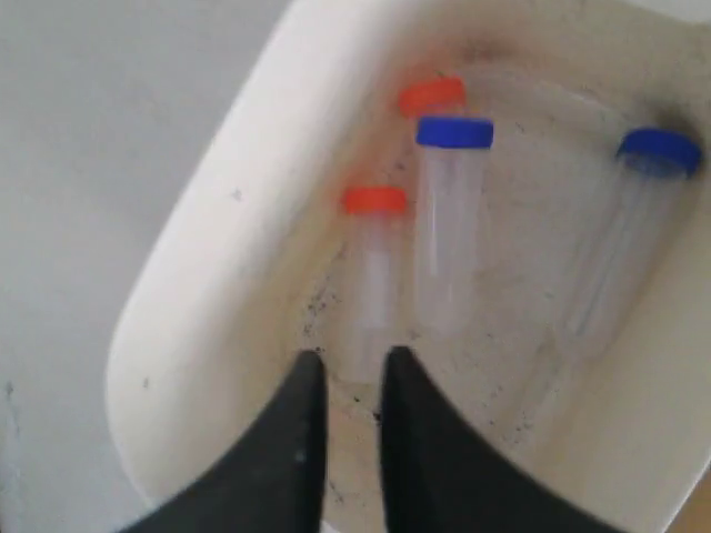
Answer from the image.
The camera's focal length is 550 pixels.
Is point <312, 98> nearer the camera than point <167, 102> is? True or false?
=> True.
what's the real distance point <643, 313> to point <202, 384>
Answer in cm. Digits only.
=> 21
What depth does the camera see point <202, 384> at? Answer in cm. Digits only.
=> 25
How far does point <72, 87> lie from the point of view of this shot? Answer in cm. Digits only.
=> 41
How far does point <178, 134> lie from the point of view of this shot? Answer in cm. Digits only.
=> 37
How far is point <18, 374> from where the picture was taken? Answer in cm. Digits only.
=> 39
